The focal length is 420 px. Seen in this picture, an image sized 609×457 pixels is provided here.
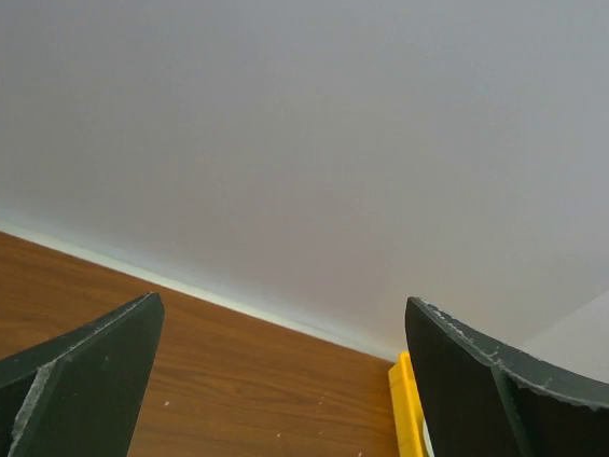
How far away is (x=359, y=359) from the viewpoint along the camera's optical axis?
905mm

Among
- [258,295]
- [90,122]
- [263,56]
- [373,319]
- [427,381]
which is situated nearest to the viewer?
[427,381]

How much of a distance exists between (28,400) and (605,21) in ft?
2.271

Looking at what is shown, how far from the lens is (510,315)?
36.30 inches

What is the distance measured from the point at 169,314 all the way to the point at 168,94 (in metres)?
0.367

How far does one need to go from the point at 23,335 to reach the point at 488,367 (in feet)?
2.142

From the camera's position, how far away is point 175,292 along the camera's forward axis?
2.482ft

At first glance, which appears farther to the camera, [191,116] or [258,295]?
[258,295]

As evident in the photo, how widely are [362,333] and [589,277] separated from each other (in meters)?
0.481

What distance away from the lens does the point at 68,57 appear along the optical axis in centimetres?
52.0

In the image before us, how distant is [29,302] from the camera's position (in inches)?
23.73

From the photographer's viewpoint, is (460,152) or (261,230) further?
(261,230)

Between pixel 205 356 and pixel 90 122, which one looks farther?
pixel 205 356

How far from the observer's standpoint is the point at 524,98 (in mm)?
590

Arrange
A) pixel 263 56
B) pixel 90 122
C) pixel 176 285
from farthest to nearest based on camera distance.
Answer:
pixel 176 285 > pixel 90 122 > pixel 263 56

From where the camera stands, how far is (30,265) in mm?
640

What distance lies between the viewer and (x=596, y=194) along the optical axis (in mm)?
710

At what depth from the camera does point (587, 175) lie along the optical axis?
26.88 inches

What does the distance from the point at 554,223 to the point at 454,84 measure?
0.356m

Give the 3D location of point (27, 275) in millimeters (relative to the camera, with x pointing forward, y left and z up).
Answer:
(627, 418, -71)

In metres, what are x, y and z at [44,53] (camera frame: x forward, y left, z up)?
(0.516, 0.320, 0.215)

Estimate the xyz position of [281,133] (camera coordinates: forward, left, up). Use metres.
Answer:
(0.603, 0.032, 0.136)

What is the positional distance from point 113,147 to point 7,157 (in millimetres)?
157
